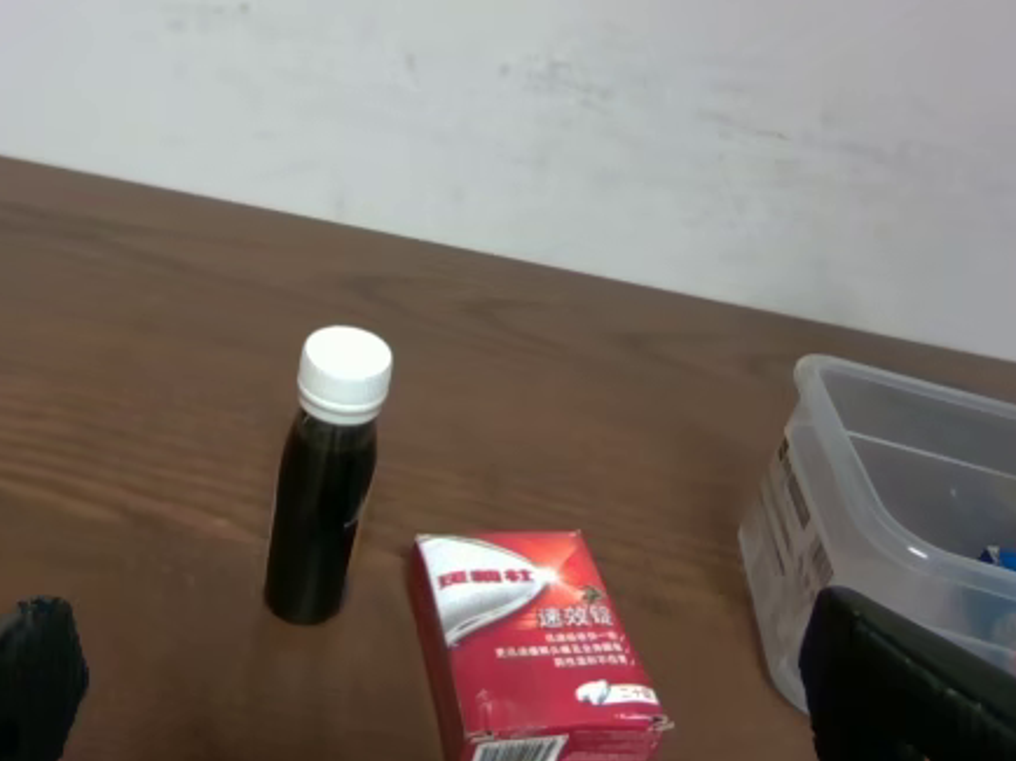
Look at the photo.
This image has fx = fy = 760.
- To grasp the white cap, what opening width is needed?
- 0.028 m
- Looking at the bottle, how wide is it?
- 0.029 m
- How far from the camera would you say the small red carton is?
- 0.244 m
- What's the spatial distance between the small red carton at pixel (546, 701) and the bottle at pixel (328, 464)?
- 0.104 m
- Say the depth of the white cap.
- 0.239 m
